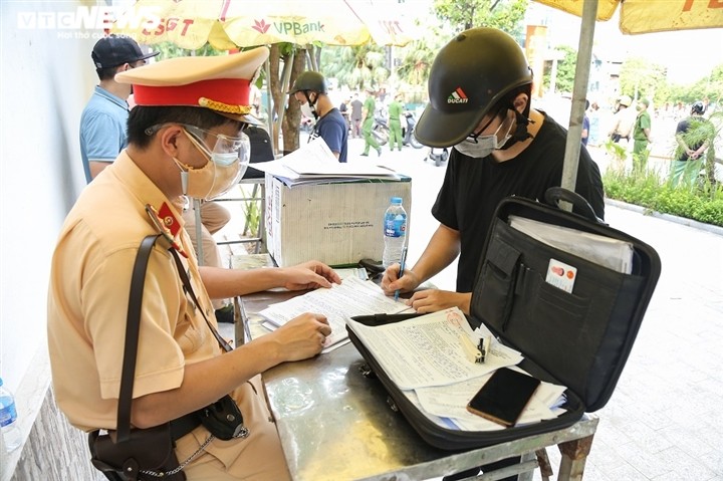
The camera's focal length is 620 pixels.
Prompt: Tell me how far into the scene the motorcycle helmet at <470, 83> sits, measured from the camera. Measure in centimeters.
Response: ~127 centimetres

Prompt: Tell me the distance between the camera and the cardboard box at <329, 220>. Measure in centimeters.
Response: ~167 centimetres

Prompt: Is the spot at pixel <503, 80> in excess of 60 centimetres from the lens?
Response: yes

